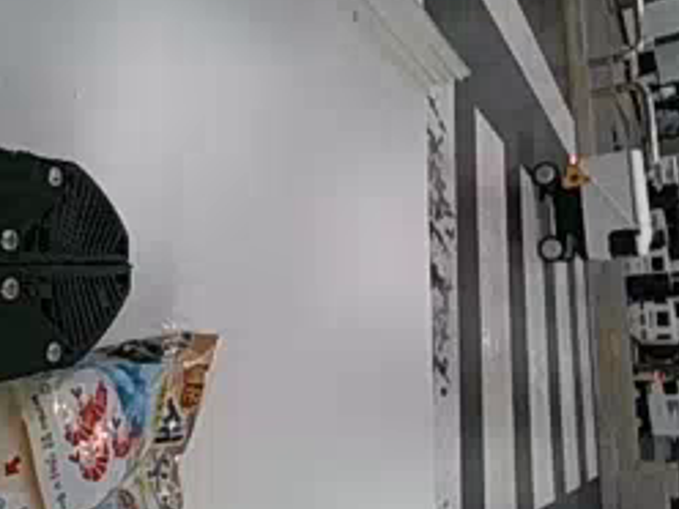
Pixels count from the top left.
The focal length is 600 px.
Give me the depth of pixel (584, 105). Give it in m. Tell me briefly.
=> Maybe 6.50 m.
Work out how far pixel (518, 255) is from the camera's viewpoint. Give it in m. Tell me briefly.
=> Close to 3.89 m.
I'm trying to tell which is farther from the camera, pixel (343, 253) or pixel (562, 171). Tell me briefly.
=> Pixel (562, 171) is deeper.
If I'm looking through this camera, how far away is pixel (546, 192)? Give it in m. Tell me briefly.
=> It's roughly 4.78 m from the lens.
Does the gap between the lens and pixel (483, 316) exceed 6 m? Answer yes or no.
=> No
